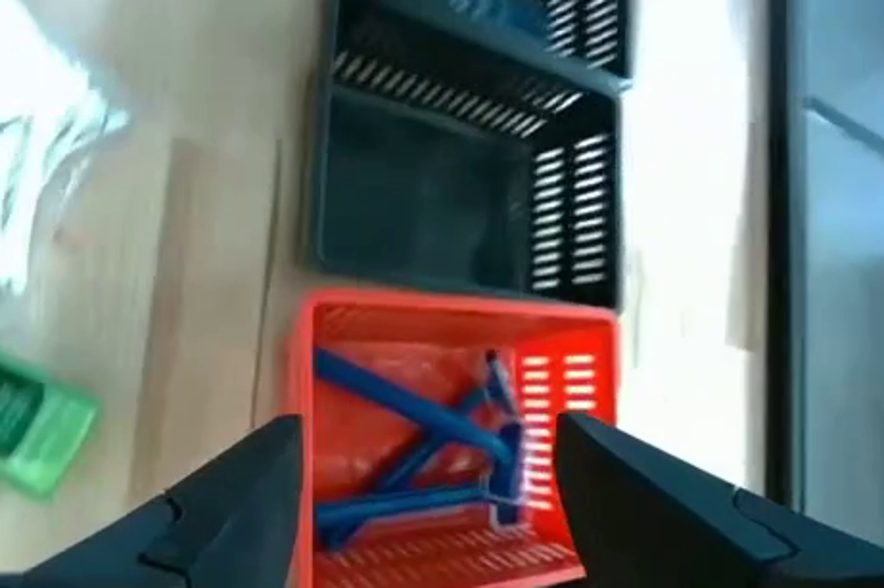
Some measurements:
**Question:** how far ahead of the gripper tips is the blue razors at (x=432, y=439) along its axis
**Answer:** Roughly 155 mm ahead of the tips.

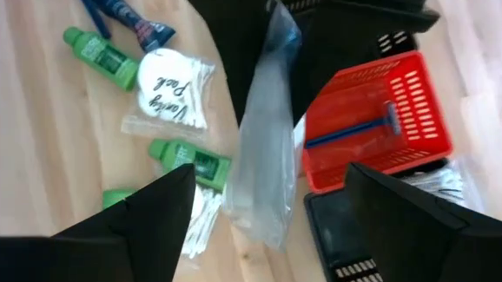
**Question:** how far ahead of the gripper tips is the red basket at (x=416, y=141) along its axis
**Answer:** Roughly 204 mm ahead of the tips.

